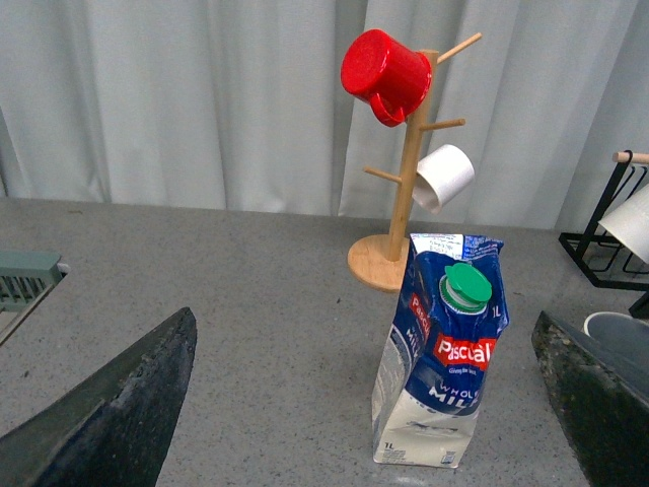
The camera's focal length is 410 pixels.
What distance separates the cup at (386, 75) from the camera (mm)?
Maybe 387 mm.

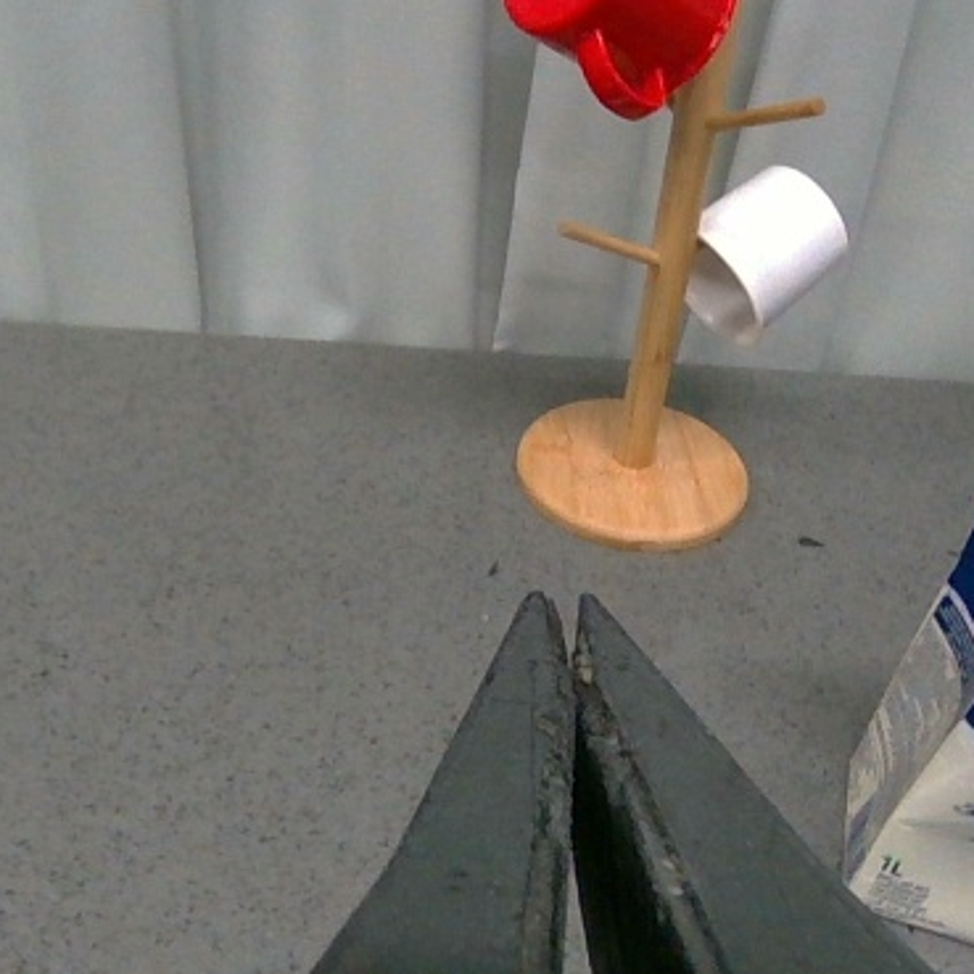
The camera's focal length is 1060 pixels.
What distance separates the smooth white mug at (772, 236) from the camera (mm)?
Maybe 512 mm.

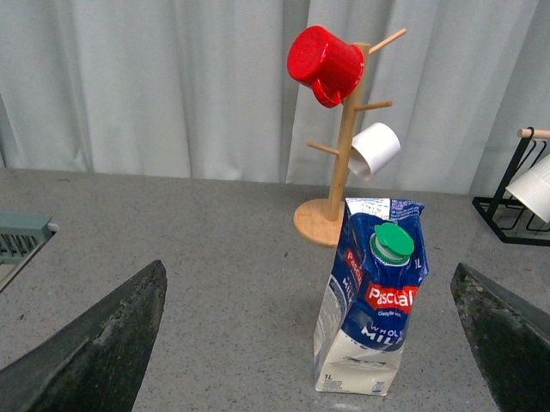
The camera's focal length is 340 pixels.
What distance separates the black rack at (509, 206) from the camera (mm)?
Maybe 674 mm.

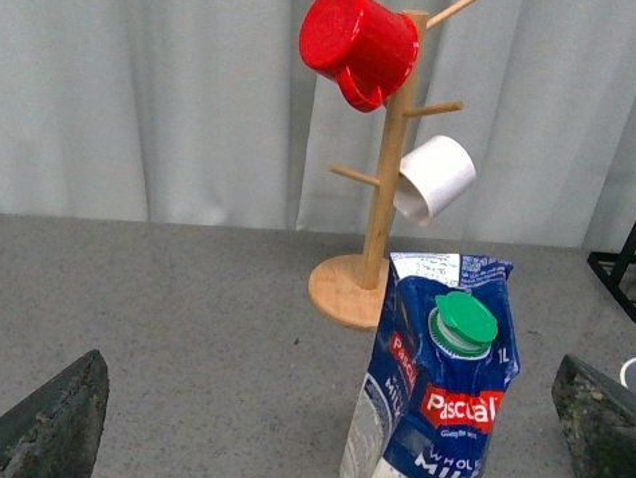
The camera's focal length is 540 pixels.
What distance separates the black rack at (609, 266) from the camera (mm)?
Maybe 670 mm.

